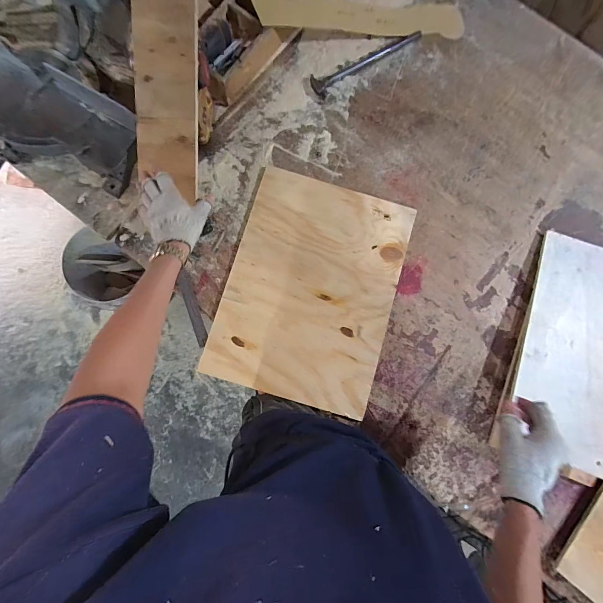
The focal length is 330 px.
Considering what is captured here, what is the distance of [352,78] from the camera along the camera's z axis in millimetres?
759

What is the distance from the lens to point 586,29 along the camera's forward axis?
46.19 inches

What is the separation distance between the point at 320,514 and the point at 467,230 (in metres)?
0.654

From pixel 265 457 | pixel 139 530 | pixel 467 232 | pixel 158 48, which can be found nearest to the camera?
pixel 139 530

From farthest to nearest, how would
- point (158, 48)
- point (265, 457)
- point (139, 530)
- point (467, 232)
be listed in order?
point (467, 232)
point (158, 48)
point (265, 457)
point (139, 530)

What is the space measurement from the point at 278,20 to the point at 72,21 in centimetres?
41.3

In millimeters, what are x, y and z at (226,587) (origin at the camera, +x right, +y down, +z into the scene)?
(-43, 164, 185)

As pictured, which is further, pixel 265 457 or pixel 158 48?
pixel 158 48

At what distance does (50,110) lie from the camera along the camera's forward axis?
0.636 m

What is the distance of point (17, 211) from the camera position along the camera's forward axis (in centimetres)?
131.5

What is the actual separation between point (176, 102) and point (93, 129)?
185 millimetres

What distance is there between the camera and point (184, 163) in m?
0.631

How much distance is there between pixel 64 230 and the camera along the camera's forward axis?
1301mm

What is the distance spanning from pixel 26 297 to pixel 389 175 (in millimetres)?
1412

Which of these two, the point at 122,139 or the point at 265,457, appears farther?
the point at 122,139

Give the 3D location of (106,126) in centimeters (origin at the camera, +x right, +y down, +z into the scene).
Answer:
(-38.6, -34.6, 65.1)

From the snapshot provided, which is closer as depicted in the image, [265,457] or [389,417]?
[265,457]

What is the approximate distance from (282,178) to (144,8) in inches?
14.29

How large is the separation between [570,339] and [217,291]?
702 mm

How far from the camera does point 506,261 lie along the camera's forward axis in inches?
28.03

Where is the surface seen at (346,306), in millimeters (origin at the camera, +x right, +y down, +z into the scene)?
(93, 10, 674)

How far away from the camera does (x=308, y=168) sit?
72.4 cm

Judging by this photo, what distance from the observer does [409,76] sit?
772 millimetres
